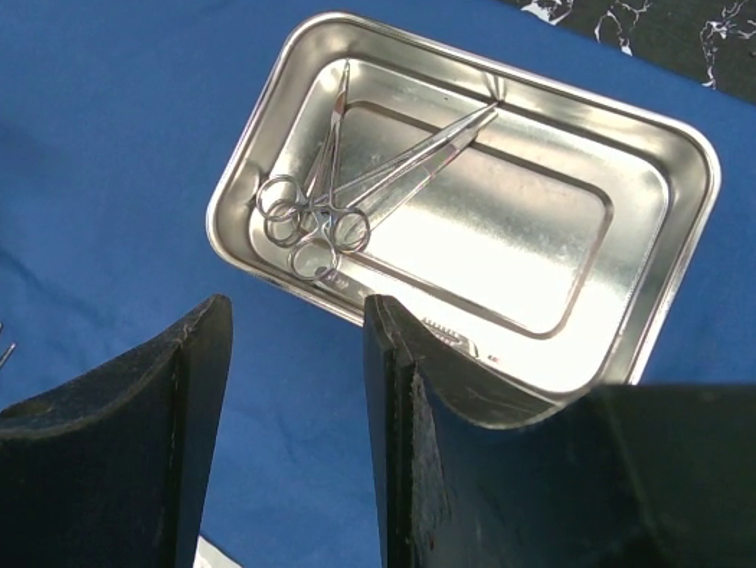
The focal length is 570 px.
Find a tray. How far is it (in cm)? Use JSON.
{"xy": [542, 255], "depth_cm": 32.3}
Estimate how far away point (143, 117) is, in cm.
39.2
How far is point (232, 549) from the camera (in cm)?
33.1
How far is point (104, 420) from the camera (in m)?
0.07
